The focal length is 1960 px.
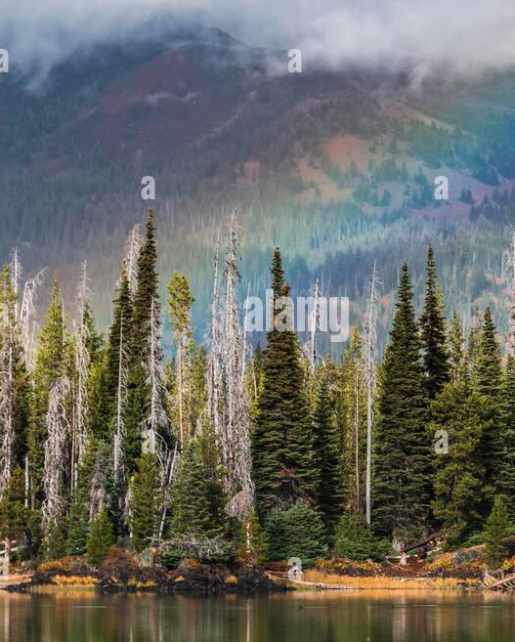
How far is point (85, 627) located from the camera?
220 ft

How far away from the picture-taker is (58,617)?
74446 millimetres

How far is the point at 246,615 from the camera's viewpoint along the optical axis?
247ft

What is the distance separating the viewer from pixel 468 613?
7501cm

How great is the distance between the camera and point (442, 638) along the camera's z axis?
6061 centimetres
